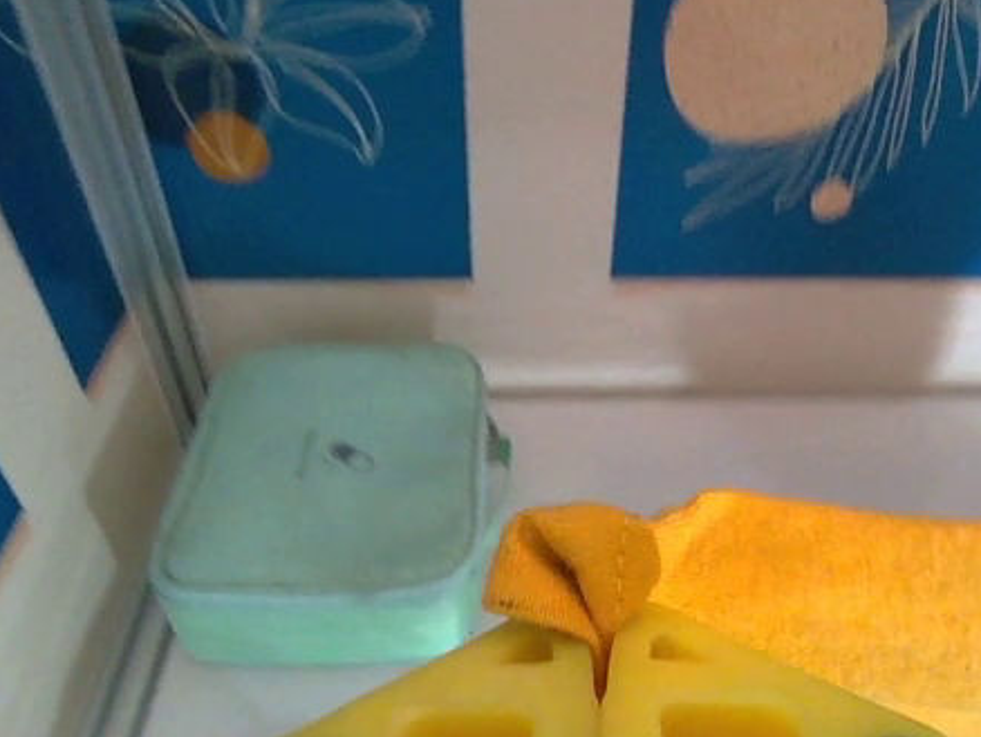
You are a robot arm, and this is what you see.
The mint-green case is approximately 0.24 meters in width.
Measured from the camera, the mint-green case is 0.63 meters away.
